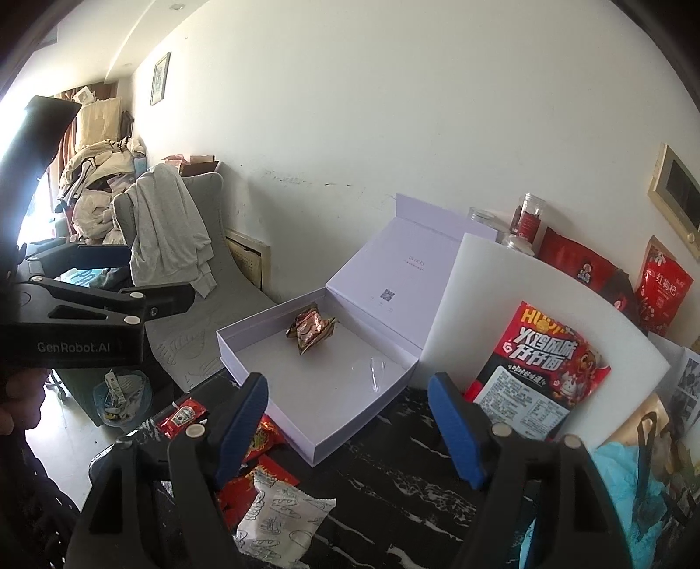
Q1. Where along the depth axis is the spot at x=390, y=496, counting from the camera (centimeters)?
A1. 25.3 cm

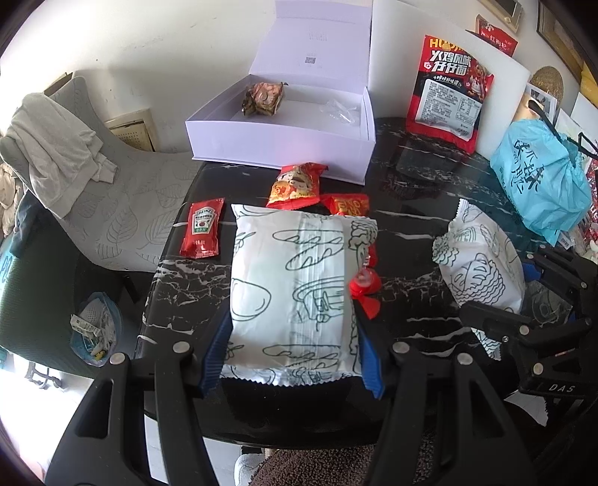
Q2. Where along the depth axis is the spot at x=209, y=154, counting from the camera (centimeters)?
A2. 26.5 cm

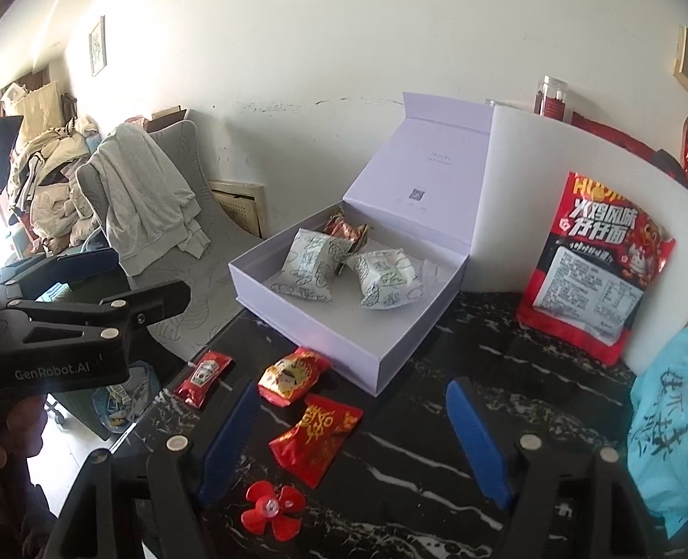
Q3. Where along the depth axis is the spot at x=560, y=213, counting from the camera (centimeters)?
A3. 27.2 cm

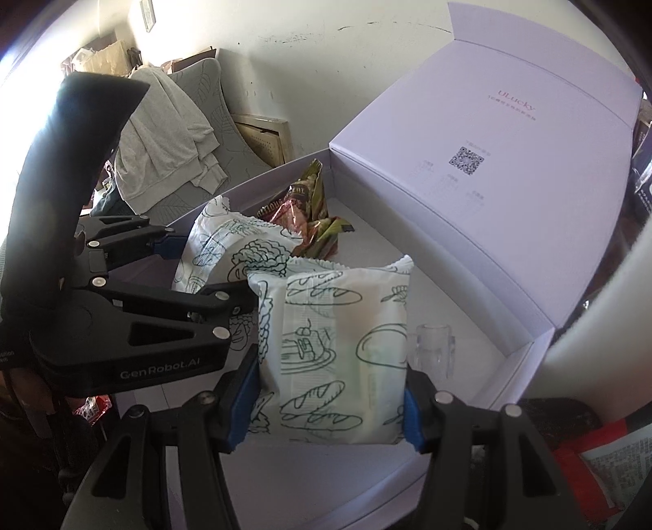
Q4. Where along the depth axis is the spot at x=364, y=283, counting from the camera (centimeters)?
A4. 10.3 cm

